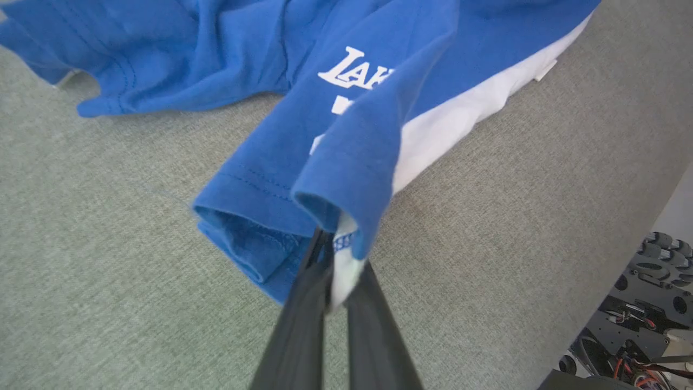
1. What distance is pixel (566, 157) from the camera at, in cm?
Close to 16.7cm.
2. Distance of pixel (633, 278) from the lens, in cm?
Approximately 32.5cm.
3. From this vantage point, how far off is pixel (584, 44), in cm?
I'd say 18.9cm.
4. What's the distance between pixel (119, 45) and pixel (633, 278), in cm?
Roughly 55.5cm.
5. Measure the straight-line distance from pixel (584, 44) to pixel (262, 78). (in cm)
It's about 23.4cm.
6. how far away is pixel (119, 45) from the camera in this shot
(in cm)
Approximately 11.3cm.
